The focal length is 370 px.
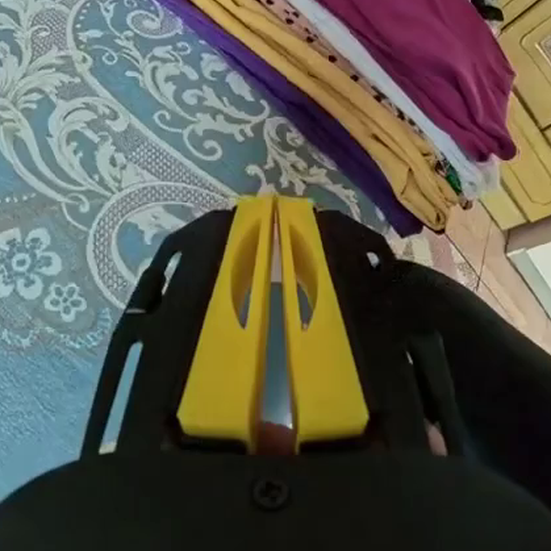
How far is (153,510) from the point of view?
5.0cm

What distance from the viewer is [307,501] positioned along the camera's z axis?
0.173ft

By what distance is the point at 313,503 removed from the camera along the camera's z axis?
0.053m

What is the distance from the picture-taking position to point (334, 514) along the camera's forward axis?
0.168 feet

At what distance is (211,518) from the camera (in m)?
0.050
